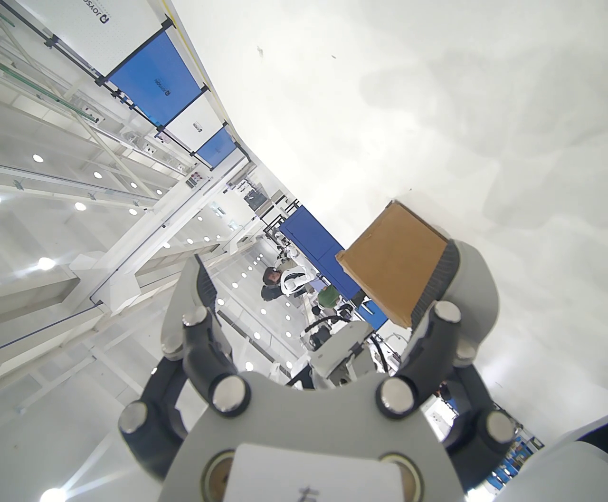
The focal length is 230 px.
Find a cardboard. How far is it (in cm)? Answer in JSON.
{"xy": [393, 258], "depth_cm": 20.3}
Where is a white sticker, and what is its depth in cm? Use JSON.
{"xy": [262, 473], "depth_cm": 4.2}
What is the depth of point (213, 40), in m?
0.274
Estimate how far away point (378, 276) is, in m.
0.203
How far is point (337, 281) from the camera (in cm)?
135.1
